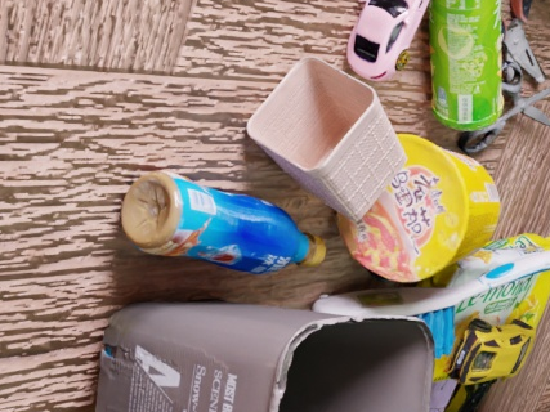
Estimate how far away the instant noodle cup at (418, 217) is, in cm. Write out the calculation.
Edges: (467, 156), (378, 275)
Real span: about 14.4 cm
Span in the image = sqrt((467 - 378)^2 + (275 - 156)^2) = 149 px
Focal length: about 1180 px
Distance = focal length * real span / span in the image = 1180 * 14.4 / 149 = 114.0 cm
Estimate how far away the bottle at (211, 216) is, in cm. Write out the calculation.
Edges: (122, 201), (325, 256)
Real span: about 17.8 cm
Span in the image = sqrt((325 - 122)^2 + (256 - 201)^2) = 210 px
Distance = focal length * real span / span in the image = 1180 * 17.8 / 210 = 100.0 cm
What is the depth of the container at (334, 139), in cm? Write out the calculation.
Edges: (276, 85), (390, 181)
Real span: about 12.9 cm
Span in the image = sqrt((390 - 276)^2 + (181 - 85)^2) = 149 px
Distance = focal length * real span / span in the image = 1180 * 12.9 / 149 = 102.2 cm
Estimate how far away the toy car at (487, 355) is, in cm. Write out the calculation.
Edges: (455, 352), (529, 352)
Real span: about 8.4 cm
Span in the image = 529 - 455 = 74 px
Distance = focal length * real span / span in the image = 1180 * 8.4 / 74 = 133.9 cm
